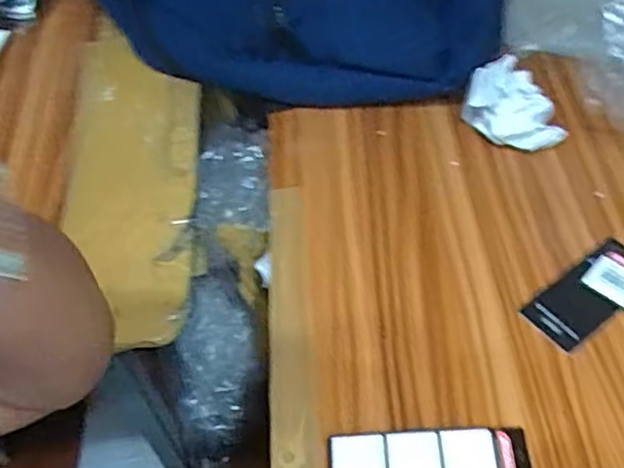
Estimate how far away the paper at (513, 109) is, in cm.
55.2
